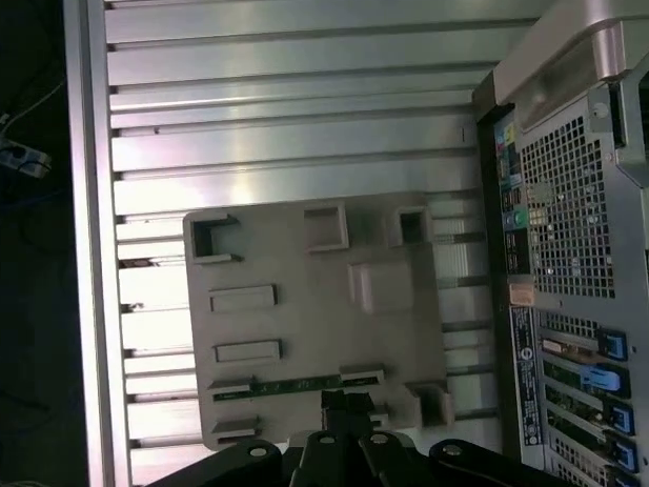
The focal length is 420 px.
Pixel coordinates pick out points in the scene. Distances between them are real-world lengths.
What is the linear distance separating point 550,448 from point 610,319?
6.60 inches

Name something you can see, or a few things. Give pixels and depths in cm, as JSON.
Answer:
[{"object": "grey fixture", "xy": [300, 277], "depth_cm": 36.3}, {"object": "computer case", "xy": [573, 203], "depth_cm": 26.6}]

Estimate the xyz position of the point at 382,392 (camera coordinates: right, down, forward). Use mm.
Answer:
(50, 130, 360)

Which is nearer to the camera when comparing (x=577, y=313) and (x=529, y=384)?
(x=577, y=313)

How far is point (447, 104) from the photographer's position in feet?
1.26

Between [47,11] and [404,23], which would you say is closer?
[404,23]

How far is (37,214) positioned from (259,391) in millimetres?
1143

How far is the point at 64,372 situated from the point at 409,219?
3.927 ft

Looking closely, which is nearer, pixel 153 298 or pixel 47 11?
pixel 153 298

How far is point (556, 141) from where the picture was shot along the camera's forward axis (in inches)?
11.06

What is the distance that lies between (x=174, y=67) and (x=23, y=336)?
1.13 m

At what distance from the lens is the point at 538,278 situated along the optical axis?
0.31m

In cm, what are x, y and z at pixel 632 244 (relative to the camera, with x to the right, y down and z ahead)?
(16.2, 0.1, 21.8)

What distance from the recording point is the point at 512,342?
0.36m

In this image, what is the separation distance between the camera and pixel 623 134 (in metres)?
0.23

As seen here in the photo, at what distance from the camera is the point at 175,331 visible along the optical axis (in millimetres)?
365

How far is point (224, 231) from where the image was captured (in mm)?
365

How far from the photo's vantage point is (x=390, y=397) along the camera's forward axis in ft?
1.18
